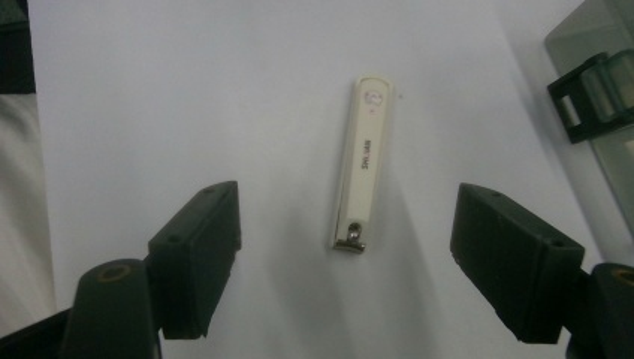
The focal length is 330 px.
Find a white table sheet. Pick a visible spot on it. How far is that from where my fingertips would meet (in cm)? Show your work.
Where the fingertips would meet: pixel (342, 198), depth ≈ 11.2 cm
White table sheet: pixel (186, 97), depth ≈ 13.0 cm
Forward = object depth - fingertip depth = 13.0 - 11.2 = 1.8 cm
Right of the fingertips ≈ -6.1 cm
Down from the fingertips ≈ -3.9 cm
Total distance = √(forward² + right² + down²) = √(1.8² + (-6.1)² + (-3.9)²) = 7.5 cm
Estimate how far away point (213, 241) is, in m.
0.074
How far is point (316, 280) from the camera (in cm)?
11.9
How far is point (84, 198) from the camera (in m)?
0.120
